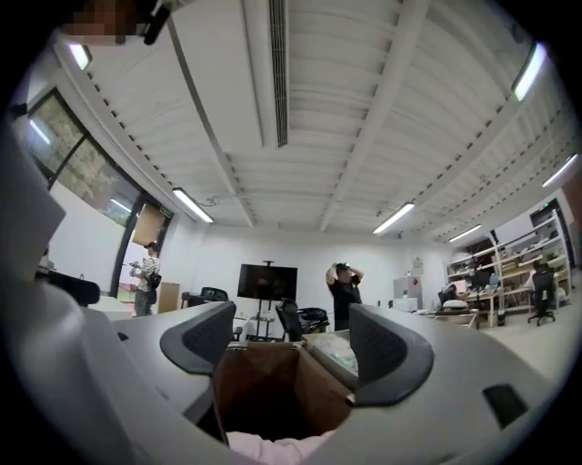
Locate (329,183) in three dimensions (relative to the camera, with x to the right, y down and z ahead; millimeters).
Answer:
(619, -871, 2210)

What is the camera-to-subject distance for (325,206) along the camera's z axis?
287.5cm

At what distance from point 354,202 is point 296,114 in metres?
1.908

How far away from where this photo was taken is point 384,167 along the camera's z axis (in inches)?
68.24

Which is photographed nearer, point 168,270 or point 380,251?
point 168,270

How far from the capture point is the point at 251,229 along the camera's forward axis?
11.964 feet

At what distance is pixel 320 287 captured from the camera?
317.8 cm

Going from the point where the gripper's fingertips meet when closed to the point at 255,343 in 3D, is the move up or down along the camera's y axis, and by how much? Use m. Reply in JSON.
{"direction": "down", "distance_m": 0.357}

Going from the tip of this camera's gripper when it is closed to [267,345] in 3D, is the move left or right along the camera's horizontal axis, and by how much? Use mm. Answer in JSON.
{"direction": "left", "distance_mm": 88}

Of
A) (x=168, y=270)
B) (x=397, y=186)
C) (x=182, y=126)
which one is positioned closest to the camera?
(x=182, y=126)

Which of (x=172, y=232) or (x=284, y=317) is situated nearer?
(x=284, y=317)

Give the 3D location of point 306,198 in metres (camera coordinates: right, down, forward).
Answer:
(0.253, -0.705, 2.639)

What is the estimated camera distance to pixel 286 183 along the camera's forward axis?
7.448 ft

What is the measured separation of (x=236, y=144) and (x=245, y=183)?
107.6cm

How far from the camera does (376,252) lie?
3.498m

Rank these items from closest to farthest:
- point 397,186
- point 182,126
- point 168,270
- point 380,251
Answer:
point 182,126, point 397,186, point 168,270, point 380,251

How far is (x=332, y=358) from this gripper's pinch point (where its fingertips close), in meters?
0.381

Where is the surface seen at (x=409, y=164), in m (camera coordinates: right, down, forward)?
(1.759, -1.052, 1.578)

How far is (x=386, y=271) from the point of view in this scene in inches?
130.70

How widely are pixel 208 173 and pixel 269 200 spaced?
1243mm

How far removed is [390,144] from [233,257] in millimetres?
3865

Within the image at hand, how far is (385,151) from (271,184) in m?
1.840

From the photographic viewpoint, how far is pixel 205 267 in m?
3.240

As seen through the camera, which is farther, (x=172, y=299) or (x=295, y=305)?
(x=172, y=299)

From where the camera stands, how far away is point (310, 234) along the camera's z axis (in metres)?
3.626

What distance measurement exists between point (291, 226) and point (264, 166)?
6.469ft

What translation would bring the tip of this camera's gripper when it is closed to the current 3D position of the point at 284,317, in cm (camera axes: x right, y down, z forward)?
(-11.1, 105.3, 156.0)
